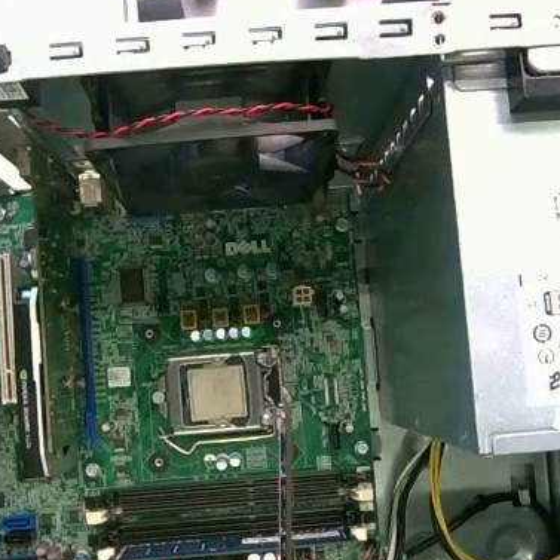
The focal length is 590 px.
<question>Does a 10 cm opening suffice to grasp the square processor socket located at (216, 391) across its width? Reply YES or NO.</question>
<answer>YES</answer>
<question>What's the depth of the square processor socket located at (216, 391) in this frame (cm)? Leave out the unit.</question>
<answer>34.0</answer>
